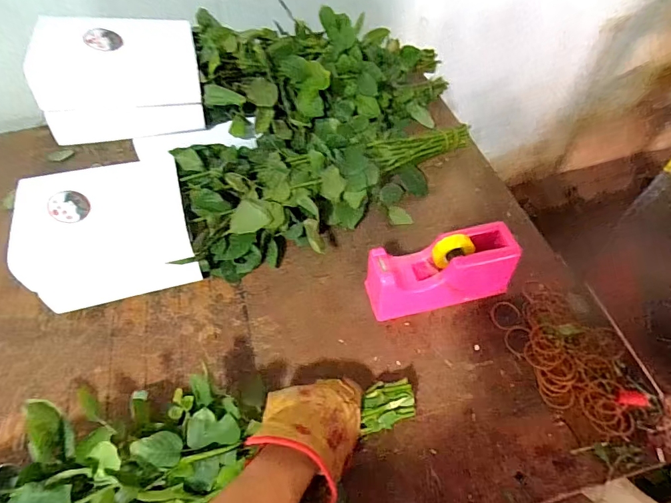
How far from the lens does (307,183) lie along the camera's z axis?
2.126 ft

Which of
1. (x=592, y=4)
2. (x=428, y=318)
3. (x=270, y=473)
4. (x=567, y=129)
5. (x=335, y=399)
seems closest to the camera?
(x=270, y=473)

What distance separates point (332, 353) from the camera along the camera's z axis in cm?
57.2

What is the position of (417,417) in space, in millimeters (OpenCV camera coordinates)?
(102, 207, 521)

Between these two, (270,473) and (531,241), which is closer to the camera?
(270,473)

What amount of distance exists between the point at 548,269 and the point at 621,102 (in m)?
1.25

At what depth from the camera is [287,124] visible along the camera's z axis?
69.7 cm

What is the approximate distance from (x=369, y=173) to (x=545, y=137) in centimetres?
116.8

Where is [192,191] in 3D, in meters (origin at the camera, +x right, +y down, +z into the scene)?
(-0.207, -0.087, 0.603)

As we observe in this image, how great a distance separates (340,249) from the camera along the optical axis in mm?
673

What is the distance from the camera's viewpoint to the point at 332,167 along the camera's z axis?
0.64 meters

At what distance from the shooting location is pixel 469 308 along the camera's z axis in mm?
597

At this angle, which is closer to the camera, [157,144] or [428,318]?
[428,318]

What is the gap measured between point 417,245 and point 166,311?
1.318ft

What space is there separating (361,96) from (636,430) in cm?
62.6

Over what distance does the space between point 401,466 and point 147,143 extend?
0.58 m

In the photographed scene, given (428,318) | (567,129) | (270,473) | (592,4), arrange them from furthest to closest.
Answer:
1. (567,129)
2. (592,4)
3. (428,318)
4. (270,473)

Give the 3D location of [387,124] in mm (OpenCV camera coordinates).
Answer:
(105, -257, 838)

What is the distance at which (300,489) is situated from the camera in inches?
14.06

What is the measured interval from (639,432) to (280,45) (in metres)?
0.72

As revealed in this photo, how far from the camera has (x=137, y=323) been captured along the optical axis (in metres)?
0.61

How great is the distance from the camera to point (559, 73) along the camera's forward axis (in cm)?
132.6
